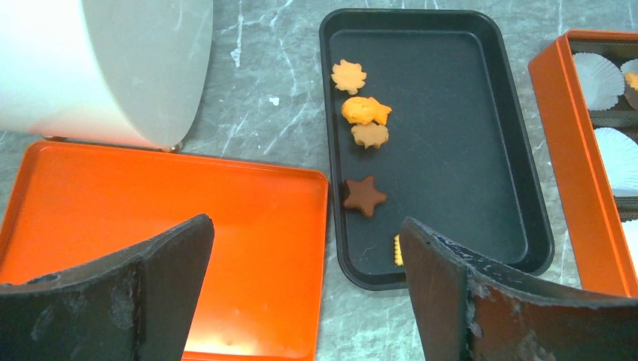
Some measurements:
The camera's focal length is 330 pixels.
Suppose the brown star seen at 366,197 is pushed on its right side, camera view. Does it slide toward the orange lid seen at 100,195?
Yes
If this photo were mirrored horizontally, would the orange fish seen at 362,109 appear to the left or right of the orange lid seen at 100,195?
Left
To move the black tray seen at 453,169 off the picture by the shortest route, should it be slid right or left?
Right
